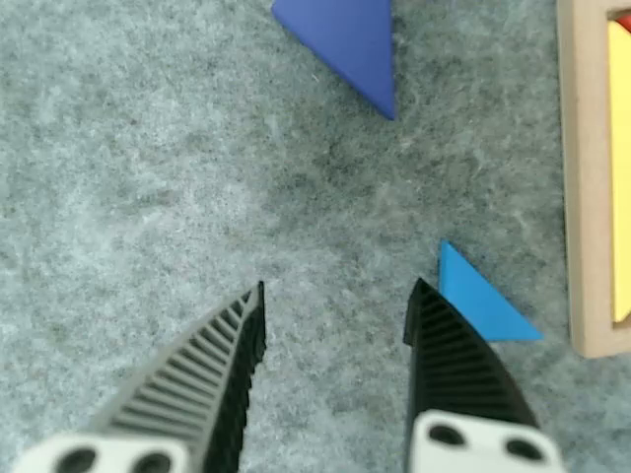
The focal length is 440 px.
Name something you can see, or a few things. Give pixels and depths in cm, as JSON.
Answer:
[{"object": "small light blue triangle", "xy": [483, 300], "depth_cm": 14.7}, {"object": "larger dark blue triangle", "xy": [344, 44], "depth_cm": 13.0}]

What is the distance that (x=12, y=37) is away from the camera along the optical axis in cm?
13.6

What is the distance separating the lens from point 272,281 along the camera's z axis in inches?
6.10

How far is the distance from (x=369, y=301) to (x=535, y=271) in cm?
5.8

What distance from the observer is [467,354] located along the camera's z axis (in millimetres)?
99

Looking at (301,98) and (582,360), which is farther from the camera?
(582,360)

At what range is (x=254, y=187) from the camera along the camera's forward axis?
0.147m

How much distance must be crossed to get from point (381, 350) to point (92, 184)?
114 mm

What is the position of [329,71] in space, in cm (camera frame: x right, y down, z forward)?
(0.5, -5.3, 13.9)

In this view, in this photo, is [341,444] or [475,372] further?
[341,444]

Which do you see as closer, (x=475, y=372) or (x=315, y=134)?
(x=475, y=372)

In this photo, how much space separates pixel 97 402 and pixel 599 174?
19.0 centimetres

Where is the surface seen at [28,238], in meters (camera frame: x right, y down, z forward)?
(-0.097, 0.000, 0.151)

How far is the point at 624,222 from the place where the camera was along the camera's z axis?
0.468 feet

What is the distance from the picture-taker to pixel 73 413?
6.56 inches

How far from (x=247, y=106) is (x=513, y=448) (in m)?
0.116

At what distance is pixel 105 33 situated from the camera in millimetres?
136

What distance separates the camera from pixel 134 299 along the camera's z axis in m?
0.156
